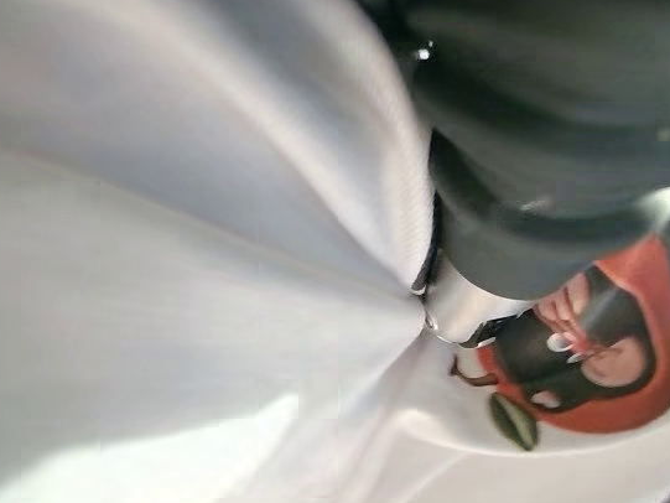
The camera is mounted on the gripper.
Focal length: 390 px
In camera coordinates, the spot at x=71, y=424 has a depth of 86mm.
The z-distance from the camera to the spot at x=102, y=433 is 89mm.
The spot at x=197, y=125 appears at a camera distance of 73mm.
